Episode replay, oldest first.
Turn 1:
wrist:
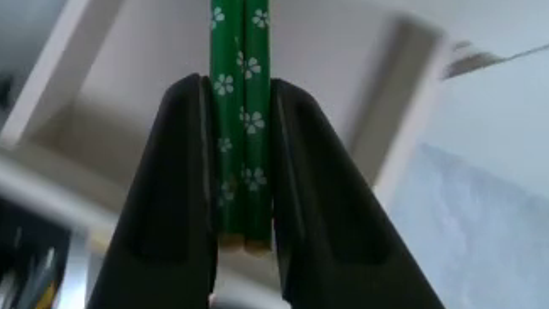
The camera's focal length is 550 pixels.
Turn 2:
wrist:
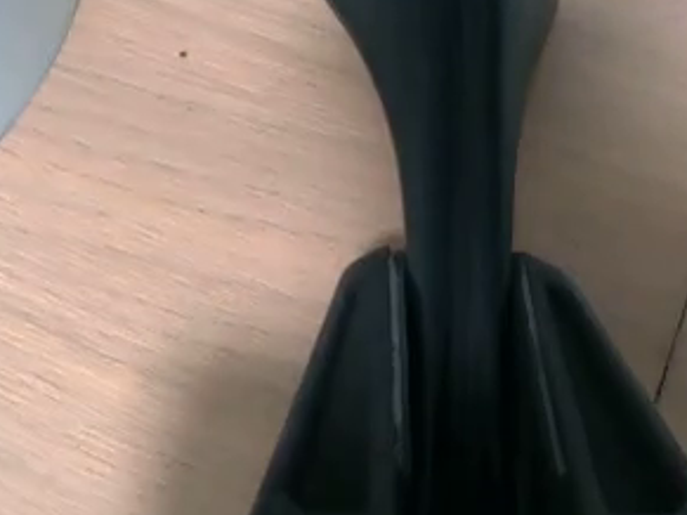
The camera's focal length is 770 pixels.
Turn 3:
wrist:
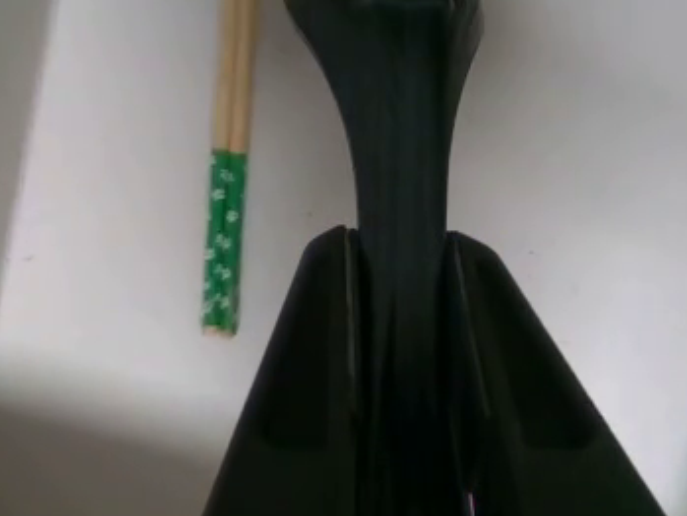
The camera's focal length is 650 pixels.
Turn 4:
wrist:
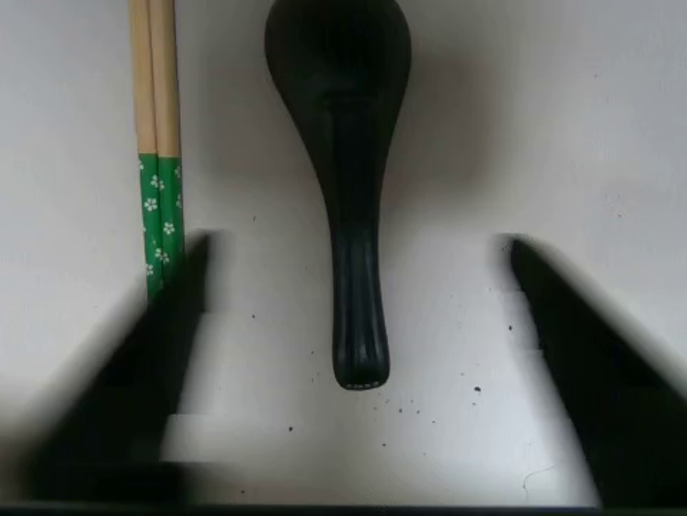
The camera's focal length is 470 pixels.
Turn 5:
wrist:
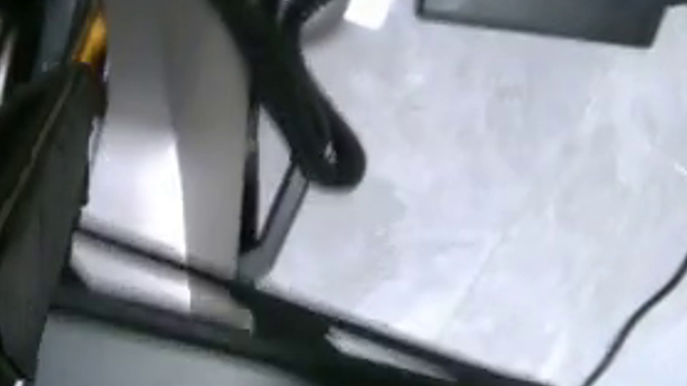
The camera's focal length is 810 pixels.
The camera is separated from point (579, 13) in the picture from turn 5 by 26.2 inches.
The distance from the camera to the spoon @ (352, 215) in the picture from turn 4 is 5.7 inches.
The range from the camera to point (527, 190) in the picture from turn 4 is 6.5 inches.
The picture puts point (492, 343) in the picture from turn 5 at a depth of 36.7 inches.
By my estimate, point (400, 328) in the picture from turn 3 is 4.5 inches from the camera.
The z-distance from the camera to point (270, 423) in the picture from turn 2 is 5.5 inches.
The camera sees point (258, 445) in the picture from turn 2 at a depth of 5.5 inches.
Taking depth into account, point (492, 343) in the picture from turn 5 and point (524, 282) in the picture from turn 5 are 3.6 inches apart.
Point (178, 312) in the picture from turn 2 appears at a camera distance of 5.8 inches.
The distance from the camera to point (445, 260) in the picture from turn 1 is 45.7 inches.
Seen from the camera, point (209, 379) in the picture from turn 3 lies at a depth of 10.6 inches.
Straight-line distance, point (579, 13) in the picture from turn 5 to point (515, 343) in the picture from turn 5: 16.3 inches.
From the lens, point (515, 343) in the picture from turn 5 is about 36.7 inches away.
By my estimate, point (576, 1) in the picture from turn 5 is 25.9 inches from the camera.
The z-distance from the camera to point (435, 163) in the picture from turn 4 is 6.5 inches.
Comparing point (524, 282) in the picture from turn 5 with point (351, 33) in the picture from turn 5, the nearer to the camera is point (351, 33) in the picture from turn 5.
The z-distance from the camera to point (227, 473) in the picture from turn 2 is 5.4 inches.
